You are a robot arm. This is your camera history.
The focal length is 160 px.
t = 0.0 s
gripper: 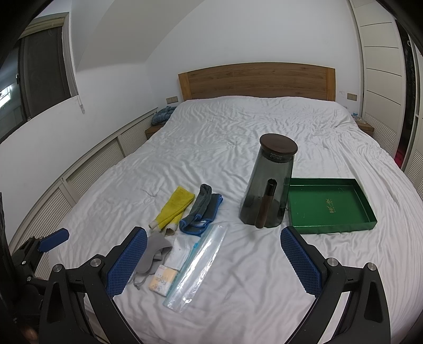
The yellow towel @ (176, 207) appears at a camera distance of 49.3 cm.
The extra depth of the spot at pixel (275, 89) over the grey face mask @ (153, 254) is 104.7 cm.
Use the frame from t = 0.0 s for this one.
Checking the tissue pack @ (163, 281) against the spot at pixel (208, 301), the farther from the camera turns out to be the tissue pack @ (163, 281).
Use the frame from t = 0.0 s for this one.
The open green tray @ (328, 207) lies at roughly 40.8 cm from the camera.
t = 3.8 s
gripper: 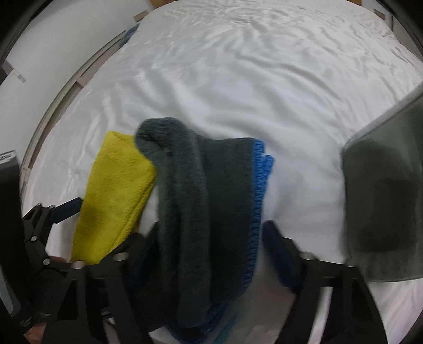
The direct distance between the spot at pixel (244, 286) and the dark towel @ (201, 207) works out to 4.8 cm.
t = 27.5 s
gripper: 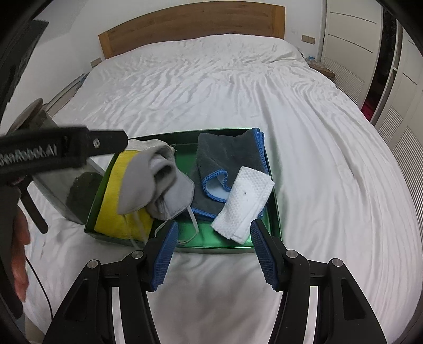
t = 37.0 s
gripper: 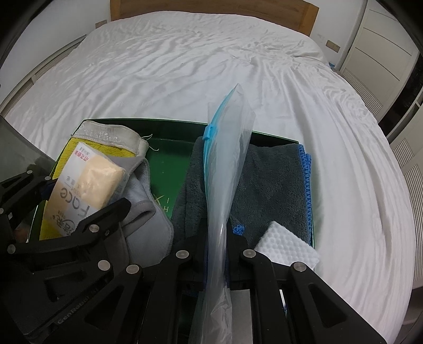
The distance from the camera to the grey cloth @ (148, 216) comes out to 12.0 cm.
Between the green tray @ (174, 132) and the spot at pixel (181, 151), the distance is 2.3 cm.
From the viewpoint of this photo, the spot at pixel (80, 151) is 9.1 cm away.
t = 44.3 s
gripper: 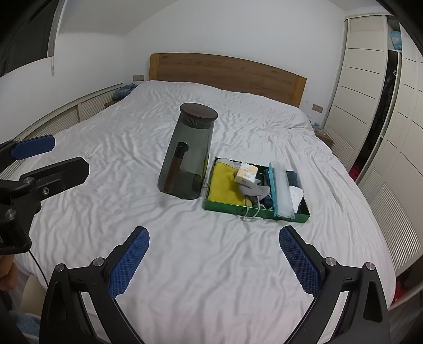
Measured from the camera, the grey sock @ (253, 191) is 41.3 cm away.
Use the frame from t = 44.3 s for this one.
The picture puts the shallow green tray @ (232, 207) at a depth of 38.0 cm.
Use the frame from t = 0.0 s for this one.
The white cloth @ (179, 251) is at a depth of 37.9 cm.
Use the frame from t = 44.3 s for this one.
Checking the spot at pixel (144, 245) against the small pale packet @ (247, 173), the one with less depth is the spot at pixel (144, 245).
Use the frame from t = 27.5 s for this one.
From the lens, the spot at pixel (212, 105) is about 37.7 cm away.
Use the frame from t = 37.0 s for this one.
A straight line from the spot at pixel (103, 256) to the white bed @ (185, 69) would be 32.0 cm long.
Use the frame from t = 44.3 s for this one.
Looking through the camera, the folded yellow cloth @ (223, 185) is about 44.6 cm away.
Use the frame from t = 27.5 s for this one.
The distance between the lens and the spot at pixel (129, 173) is 15.3 cm.
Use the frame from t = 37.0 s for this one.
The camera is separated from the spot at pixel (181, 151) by 16.8 cm.
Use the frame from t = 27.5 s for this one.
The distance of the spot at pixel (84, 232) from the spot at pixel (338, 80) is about 178.7 cm.
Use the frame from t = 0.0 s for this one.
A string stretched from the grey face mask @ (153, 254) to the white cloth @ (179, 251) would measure 6.8 cm.
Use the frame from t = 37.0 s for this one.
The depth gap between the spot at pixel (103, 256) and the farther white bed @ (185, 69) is 19.3 cm.
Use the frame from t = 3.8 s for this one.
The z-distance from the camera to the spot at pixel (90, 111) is 19.9 cm.
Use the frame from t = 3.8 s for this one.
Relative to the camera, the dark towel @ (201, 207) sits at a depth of 8.3 cm.
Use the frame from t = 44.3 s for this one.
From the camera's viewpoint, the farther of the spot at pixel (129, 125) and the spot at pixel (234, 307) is the spot at pixel (129, 125).
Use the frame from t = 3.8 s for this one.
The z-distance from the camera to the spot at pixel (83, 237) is 10.3 cm.
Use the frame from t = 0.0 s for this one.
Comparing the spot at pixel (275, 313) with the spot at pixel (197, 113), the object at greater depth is the spot at pixel (197, 113).
